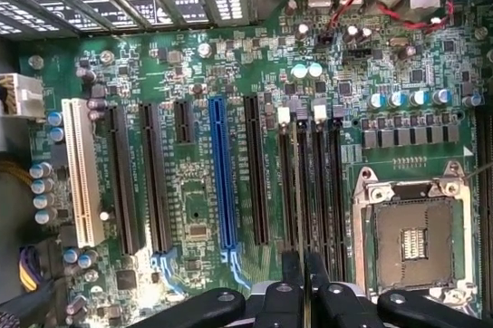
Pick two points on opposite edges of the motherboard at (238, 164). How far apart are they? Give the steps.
Real span ≈ 27.0 cm
Opposite edges: (42, 178), (477, 147)
Apparent span = √((477 − 42)² + (178 − 147)²) = 436 px
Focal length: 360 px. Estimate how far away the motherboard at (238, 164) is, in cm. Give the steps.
Distance = focal length × real span ÷ apparent span = 360 × 27.0 ÷ 436 = 22.3 cm
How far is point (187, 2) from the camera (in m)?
0.179
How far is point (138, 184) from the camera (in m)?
0.220
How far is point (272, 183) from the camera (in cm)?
22.3
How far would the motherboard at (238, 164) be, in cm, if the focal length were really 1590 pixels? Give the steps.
Distance = focal length × real span ÷ apparent span = 1590 × 27.0 ÷ 436 = 98.5 cm
